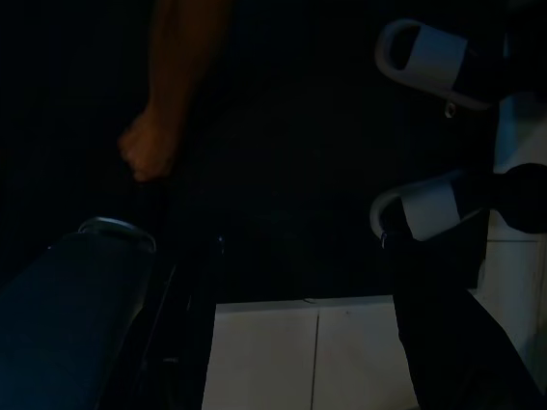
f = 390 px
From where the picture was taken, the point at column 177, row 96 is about 44.7 cm away.
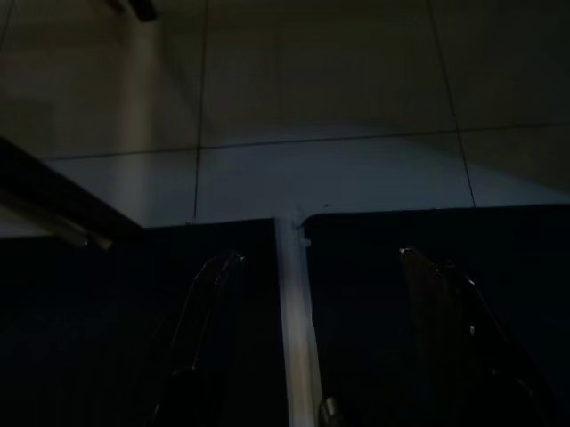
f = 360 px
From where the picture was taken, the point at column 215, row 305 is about 7.9 cm away.
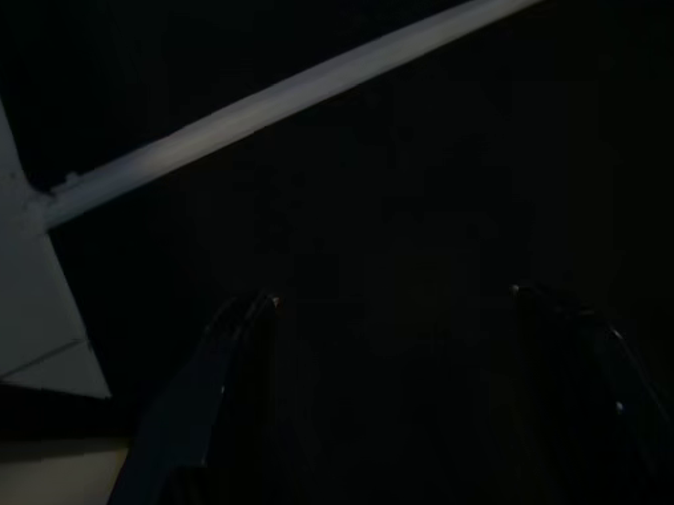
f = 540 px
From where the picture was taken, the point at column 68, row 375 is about 70.4 cm away.
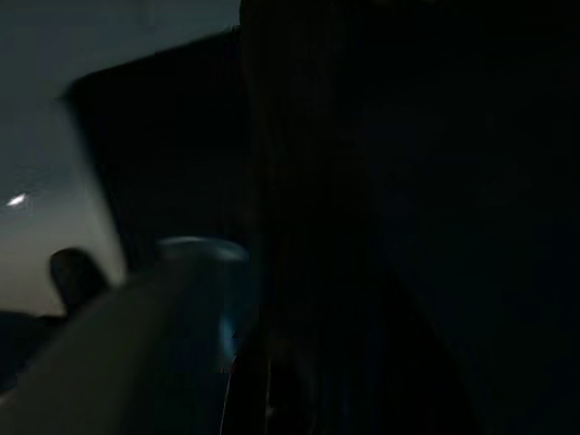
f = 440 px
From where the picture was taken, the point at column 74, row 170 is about 63.5 cm away.
